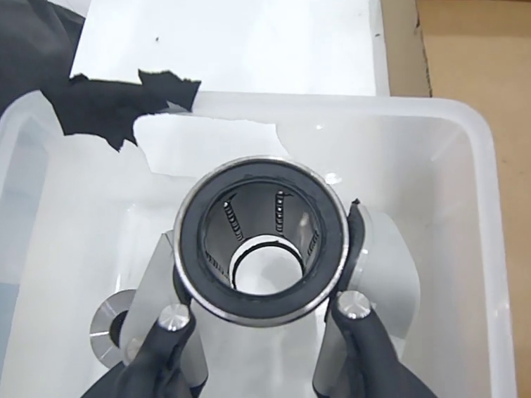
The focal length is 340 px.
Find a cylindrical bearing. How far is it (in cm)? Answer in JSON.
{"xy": [260, 301], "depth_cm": 9.8}
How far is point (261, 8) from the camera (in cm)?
27.6
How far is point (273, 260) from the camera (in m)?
0.21
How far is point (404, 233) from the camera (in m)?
0.19
